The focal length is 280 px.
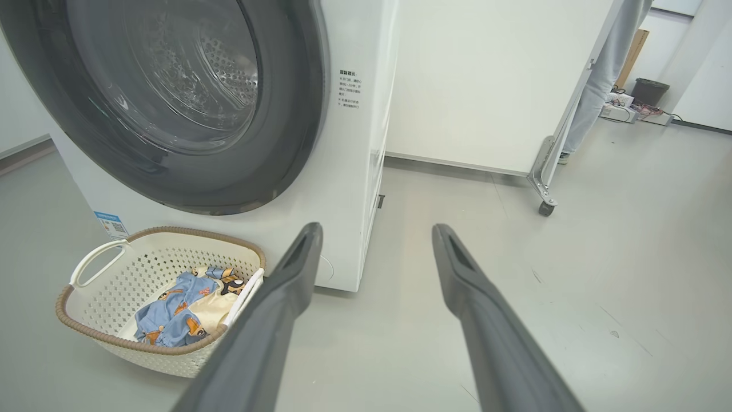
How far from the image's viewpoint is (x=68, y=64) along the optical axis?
37.6 centimetres

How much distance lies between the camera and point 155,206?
0.521 m

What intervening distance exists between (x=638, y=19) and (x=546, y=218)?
2.703 feet

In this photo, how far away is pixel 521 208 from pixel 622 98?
218.7 cm

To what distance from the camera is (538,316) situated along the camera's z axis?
61.5 cm

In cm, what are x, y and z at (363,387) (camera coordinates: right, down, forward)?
(-0.3, 31.1, 46.9)

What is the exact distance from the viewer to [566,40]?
77.8 centimetres

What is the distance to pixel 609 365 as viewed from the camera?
53.1 cm

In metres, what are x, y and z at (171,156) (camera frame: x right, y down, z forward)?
(-0.299, -0.070, 0.430)

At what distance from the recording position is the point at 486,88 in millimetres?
882

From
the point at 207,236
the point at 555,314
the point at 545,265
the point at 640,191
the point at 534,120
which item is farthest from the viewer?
the point at 640,191

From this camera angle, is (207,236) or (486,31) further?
(486,31)

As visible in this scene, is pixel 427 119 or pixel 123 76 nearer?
pixel 123 76

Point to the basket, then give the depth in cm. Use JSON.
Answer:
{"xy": [142, 258], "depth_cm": 53.0}

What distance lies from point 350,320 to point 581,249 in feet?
2.341

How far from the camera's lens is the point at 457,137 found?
0.986 meters

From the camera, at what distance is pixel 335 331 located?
21.41 inches

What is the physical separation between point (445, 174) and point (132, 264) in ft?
3.209
